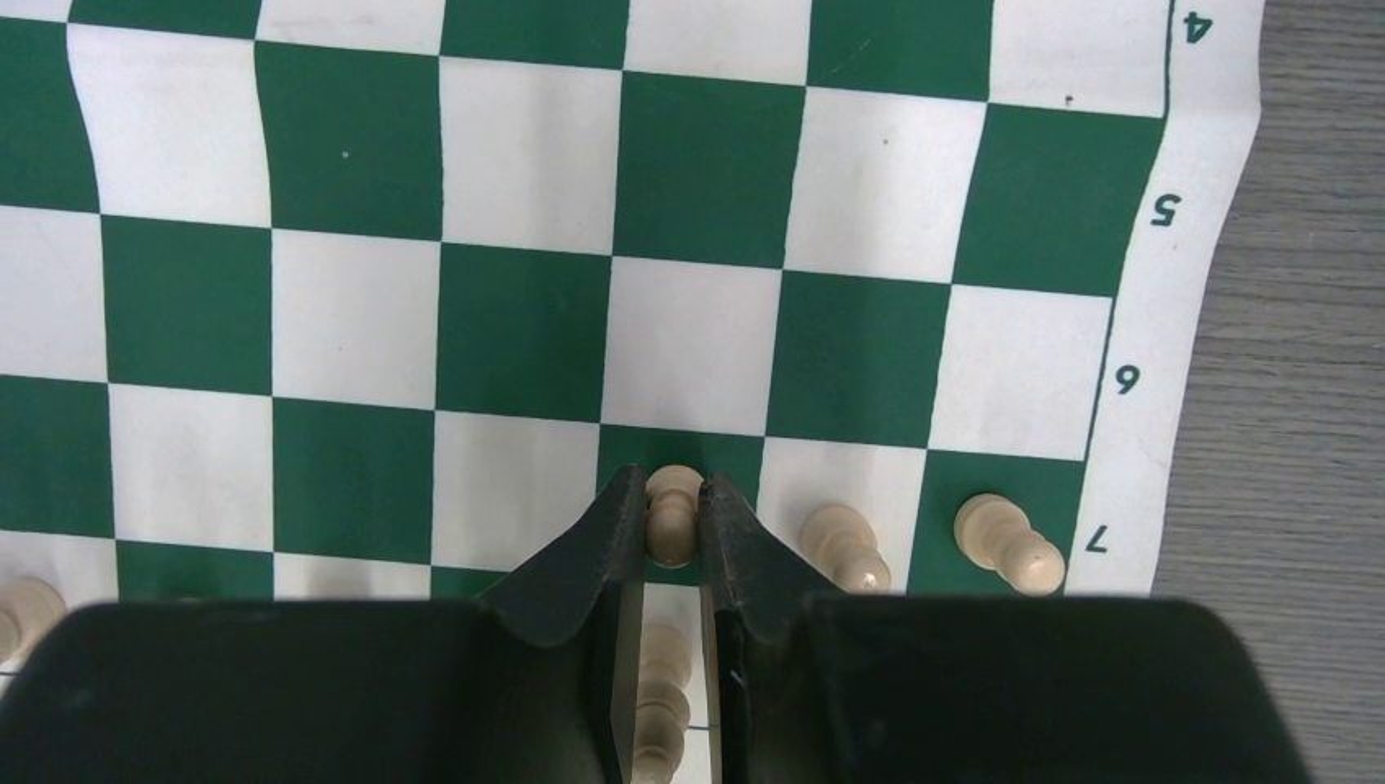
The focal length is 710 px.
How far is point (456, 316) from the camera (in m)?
0.154
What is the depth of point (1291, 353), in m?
0.157
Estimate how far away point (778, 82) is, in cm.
14.5
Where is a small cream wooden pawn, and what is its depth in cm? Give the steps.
Location: (1006, 547)
Edge pixels: (987, 569), (1030, 526)
Apparent size = √((1030 − 987)² + (569 − 526)²) = 61 px
Physical size ≈ 1.2 cm
Distance = focal length × physical size ÷ apparent size = 710 × 1.2 ÷ 61 = 14.0 cm
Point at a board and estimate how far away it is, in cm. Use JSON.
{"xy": [445, 253], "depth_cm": 15.2}
